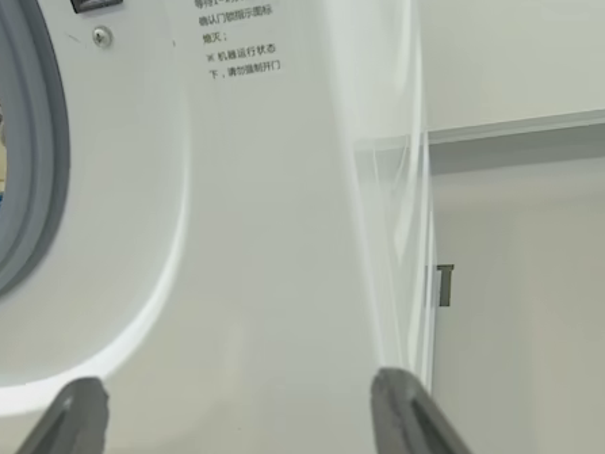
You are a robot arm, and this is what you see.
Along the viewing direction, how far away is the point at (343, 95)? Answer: 26.5 centimeters.
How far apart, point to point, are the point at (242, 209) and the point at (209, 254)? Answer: 3.3 centimeters.
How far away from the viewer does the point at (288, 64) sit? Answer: 25.8 centimeters.
